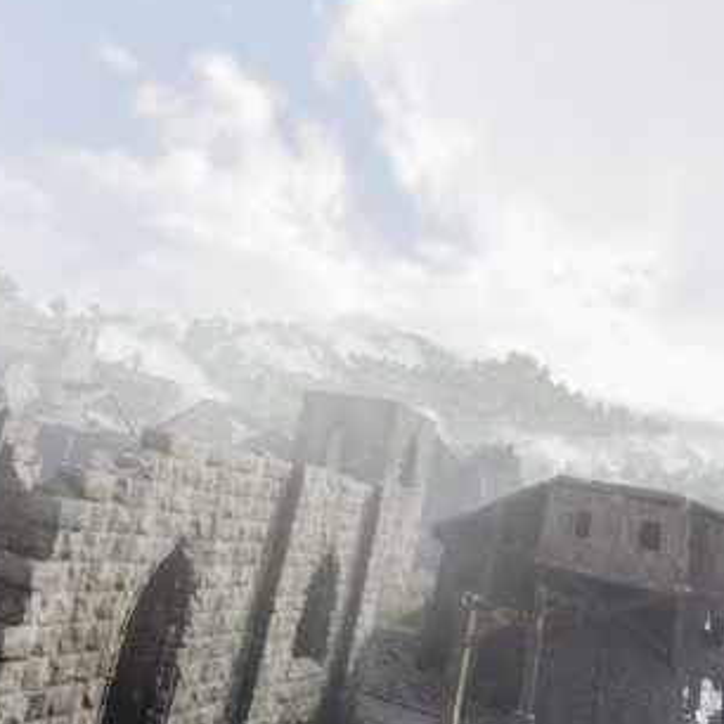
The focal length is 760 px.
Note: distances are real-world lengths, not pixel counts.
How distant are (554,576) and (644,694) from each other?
4.79 metres

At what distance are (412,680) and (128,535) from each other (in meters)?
21.0

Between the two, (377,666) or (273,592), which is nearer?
(273,592)

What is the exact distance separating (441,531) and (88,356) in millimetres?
55133

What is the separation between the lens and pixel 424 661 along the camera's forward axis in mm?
32453

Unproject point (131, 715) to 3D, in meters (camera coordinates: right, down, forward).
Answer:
(-4.38, 6.73, 15.14)

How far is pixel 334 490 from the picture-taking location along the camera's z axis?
2066cm

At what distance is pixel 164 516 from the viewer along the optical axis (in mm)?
14423

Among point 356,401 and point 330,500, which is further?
point 356,401

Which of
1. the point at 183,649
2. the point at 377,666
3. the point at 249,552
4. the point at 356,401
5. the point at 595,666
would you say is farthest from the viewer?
the point at 356,401

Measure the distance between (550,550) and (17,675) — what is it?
19631 millimetres

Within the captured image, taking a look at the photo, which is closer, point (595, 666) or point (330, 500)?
point (330, 500)

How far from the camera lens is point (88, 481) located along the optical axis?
12.5 metres

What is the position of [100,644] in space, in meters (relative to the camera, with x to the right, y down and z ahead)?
(-4.40, 4.76, 13.35)

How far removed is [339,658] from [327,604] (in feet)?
5.83

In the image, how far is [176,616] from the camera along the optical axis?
610 inches

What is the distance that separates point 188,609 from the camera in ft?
50.9

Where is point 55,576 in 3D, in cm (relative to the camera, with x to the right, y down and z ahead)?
(-473, 330, 1217)

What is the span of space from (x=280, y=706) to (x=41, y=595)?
30.7ft

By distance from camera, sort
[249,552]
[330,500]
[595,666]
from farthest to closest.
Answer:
[595,666], [330,500], [249,552]

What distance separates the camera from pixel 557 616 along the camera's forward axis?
94.0 ft

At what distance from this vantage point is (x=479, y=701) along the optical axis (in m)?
32.4

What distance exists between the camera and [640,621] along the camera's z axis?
2760 centimetres
